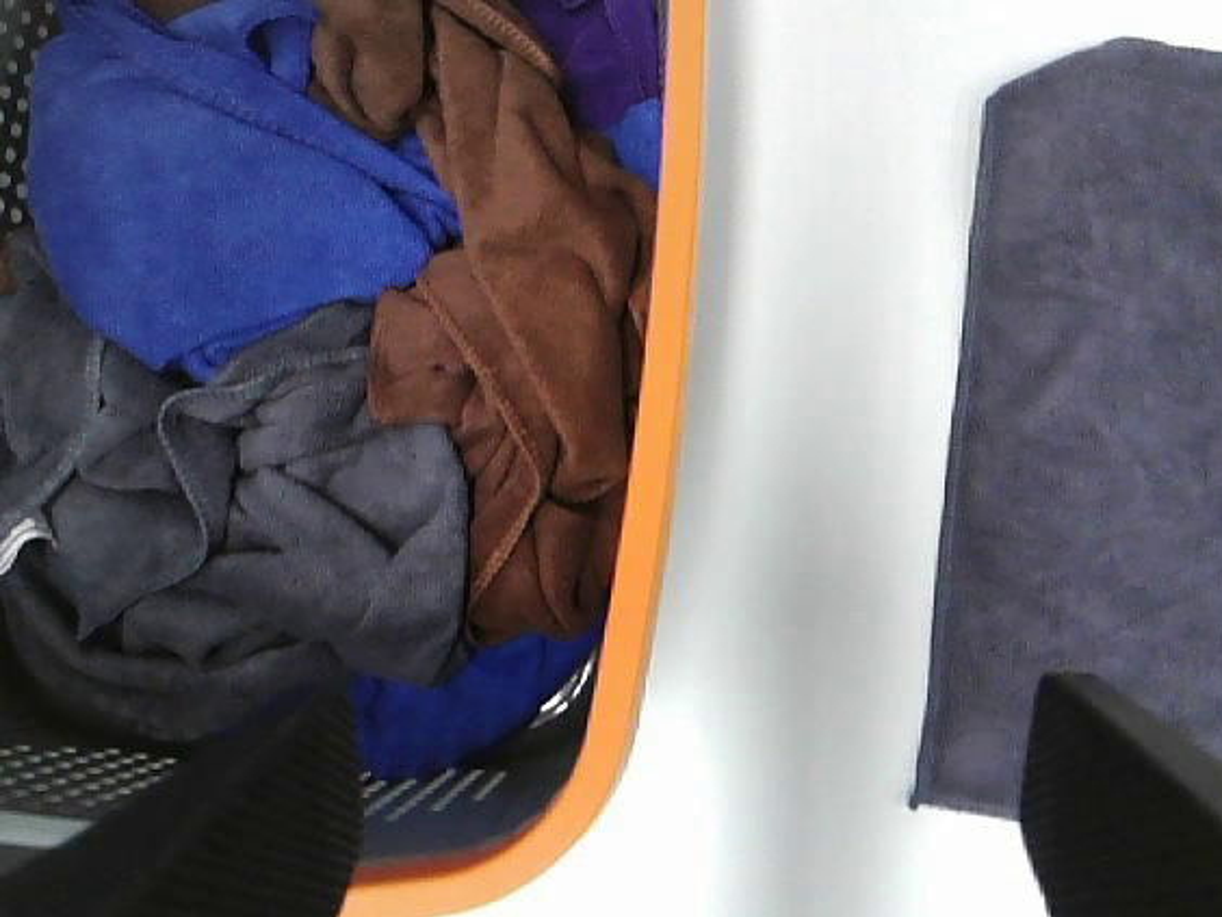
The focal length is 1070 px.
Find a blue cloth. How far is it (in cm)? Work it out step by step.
Pixel: (417, 731)
Endpoints: (474, 658), (495, 742)
Apparent span = √((495 - 474)² + (742 - 658)²) = 87 px
Actual span ≈ 3.0 cm
Depth = focal length · actual span / apparent span = 1070 · 3.0 / 87 = 36.9 cm
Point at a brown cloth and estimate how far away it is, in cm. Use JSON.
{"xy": [512, 345], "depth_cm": 36.8}
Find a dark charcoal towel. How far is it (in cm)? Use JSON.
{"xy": [1166, 508], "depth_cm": 44.1}
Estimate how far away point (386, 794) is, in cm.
33.8
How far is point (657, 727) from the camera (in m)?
0.43
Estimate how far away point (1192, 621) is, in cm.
43.4
